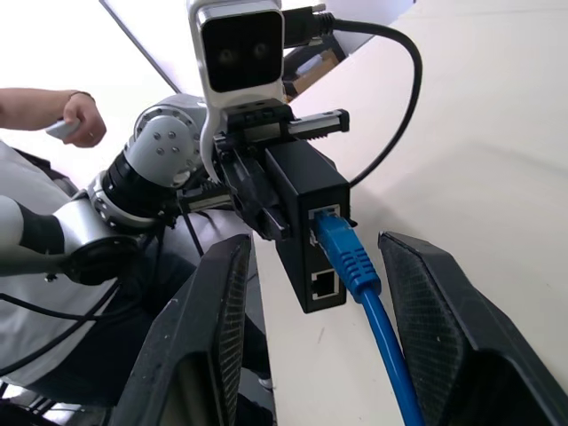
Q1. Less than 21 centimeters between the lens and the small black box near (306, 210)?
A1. yes

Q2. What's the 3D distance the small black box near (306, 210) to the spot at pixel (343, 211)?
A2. 14 millimeters

